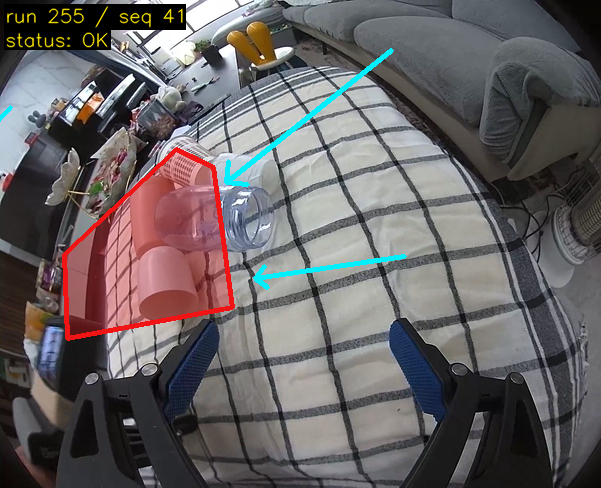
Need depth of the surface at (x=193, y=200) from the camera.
0.193 m
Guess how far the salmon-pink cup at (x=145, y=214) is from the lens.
0.236 m
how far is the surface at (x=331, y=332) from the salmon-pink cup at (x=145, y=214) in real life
0.255 m
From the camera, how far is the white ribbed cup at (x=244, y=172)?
0.213 m
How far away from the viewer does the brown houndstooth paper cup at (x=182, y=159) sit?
0.243 m
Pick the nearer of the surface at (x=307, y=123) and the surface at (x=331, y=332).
The surface at (x=331, y=332)
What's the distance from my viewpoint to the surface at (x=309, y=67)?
0.314 m
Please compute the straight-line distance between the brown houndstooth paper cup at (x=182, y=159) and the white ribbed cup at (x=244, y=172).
0.106 m
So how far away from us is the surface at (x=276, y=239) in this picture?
0.227 m
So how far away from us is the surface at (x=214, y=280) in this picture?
0.237 m
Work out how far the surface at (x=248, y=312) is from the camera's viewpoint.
0.212 m
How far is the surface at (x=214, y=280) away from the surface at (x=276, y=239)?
0.082 m
